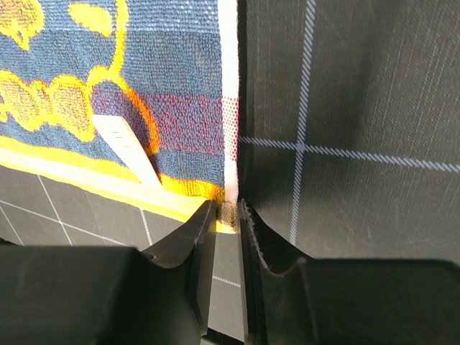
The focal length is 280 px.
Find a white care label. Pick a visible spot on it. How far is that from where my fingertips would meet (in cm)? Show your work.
Where the fingertips would meet: pixel (225, 206), depth ~ 14.9 cm
White care label: pixel (113, 129), depth ~ 14.8 cm
Ahead = object depth - fingertip depth = 14.8 - 14.9 = -0.1 cm
Right of the fingertips ~ -5.9 cm
Down from the fingertips ~ -4.1 cm
Total distance = sqrt(ahead**2 + right**2 + down**2) = sqrt((-0.1)**2 + (-5.9)**2 + (-4.1)**2) = 7.2 cm
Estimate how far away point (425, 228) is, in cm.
11.0
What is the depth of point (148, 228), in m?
0.20
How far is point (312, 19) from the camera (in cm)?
9.2
